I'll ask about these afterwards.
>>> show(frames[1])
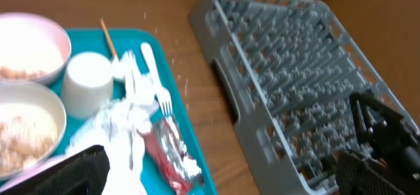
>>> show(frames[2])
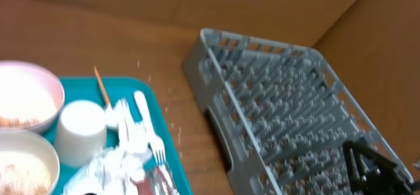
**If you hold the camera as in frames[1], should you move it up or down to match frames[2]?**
up

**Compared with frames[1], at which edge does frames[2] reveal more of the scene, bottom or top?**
top

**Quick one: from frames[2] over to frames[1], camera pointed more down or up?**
down

